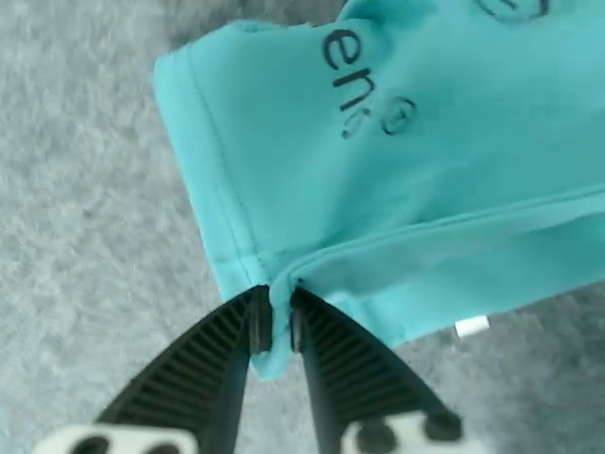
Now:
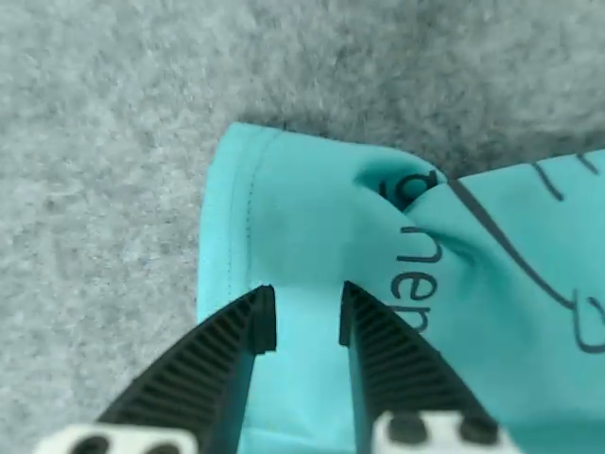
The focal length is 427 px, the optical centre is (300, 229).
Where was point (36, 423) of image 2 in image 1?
hidden
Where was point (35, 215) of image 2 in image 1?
[85, 219]
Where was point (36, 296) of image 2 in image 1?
[114, 278]
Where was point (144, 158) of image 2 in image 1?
[141, 143]
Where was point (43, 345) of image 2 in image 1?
[135, 311]
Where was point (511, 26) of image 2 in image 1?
out of view
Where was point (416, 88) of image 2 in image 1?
out of view
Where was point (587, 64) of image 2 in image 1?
out of view
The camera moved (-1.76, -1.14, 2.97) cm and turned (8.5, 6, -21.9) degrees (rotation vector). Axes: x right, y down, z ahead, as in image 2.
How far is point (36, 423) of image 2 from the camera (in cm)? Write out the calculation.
In image 1: hidden, so can't triangulate
Estimated depth ≈ 16.3 cm
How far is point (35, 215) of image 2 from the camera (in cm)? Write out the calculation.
In image 1: (85, 219)
Lens distortion: small
Without the rotation = (85, 219) rotated by (-8.5, -6, 21.9) degrees = (37, 190)
Shift in y = 190 - 215 = -25 px
Pixels from centre = 190 - 229 = -39 px
Depth = (focal length × move down - pixels from centre × move ahead) / shift = (427 × (-1.14) - (-39) × 2.97) / (-25) = (-486.78 - (-115.83)) / (-25) = -370.95 / (-25) = 14.8 cm
